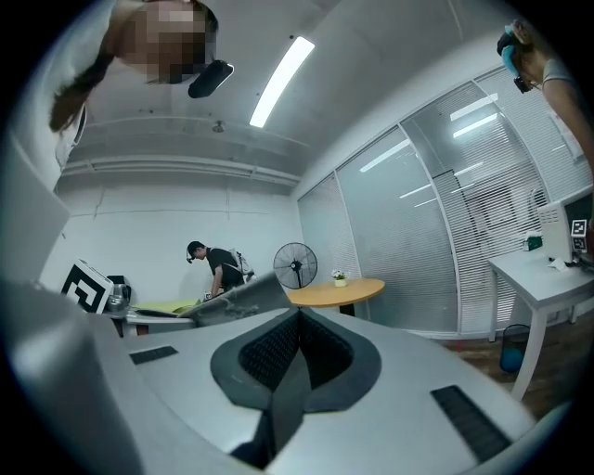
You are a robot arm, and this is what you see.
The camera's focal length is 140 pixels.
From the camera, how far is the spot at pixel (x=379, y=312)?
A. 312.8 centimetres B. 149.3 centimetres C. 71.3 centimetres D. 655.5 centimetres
B.
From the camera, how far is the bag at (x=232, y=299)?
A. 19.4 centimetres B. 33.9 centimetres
A.
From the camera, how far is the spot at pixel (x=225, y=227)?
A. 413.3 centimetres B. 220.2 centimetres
B.
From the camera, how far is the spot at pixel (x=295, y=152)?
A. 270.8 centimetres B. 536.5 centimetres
A.
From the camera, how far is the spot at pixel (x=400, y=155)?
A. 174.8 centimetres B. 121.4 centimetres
B.
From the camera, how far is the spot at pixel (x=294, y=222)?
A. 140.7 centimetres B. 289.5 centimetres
B.
